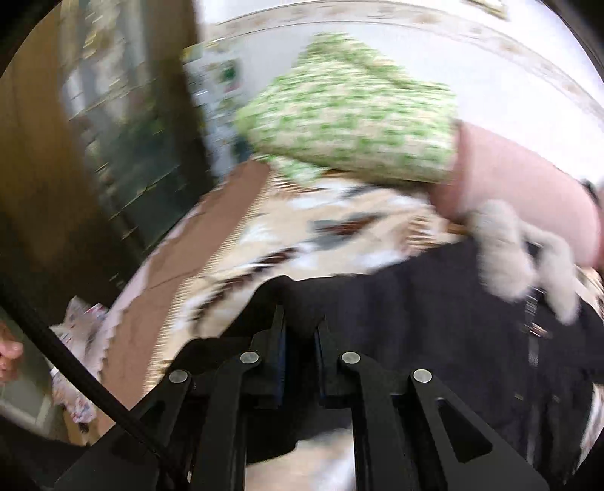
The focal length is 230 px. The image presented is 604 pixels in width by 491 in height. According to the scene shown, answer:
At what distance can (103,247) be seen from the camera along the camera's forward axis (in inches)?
22.30

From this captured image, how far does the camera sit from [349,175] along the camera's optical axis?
1.760 ft

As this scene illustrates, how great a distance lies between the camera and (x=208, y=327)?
316 mm

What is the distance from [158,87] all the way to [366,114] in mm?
715

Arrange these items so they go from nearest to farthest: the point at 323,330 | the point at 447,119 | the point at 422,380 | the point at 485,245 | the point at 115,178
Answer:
the point at 422,380
the point at 323,330
the point at 485,245
the point at 447,119
the point at 115,178

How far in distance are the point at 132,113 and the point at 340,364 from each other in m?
0.879

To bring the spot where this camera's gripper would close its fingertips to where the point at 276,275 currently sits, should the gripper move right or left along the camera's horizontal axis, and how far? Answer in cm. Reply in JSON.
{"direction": "left", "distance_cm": 4.1}

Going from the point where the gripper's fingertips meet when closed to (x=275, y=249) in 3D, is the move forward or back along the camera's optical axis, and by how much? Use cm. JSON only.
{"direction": "forward", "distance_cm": 29.2}

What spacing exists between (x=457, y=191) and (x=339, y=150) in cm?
31.4

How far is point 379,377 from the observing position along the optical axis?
6.5cm

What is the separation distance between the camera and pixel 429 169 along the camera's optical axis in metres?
0.399

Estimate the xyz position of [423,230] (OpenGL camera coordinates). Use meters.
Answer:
(0.265, 0.046, -0.450)

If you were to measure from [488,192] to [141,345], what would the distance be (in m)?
0.793

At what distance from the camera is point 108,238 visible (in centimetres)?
57.8

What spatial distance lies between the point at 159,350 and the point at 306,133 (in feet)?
1.678

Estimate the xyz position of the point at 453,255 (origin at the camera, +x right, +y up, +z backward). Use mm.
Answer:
(272, -5, -351)

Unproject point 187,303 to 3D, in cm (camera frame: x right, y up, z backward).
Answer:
(-18.6, -8.3, -34.2)

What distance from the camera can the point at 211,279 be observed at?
1.211ft

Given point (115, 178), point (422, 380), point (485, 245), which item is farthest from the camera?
point (115, 178)

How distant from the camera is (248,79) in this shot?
0.663m

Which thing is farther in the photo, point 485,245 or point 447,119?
point 447,119

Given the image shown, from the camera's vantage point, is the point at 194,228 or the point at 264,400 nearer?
the point at 264,400

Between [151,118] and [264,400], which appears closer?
[264,400]

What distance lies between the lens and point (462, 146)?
1.463 ft

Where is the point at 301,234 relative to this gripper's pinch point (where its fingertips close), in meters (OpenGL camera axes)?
(0.001, 0.068, -0.315)

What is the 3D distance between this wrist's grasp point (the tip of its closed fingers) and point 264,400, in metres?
0.071

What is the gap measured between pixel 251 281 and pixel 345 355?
315mm
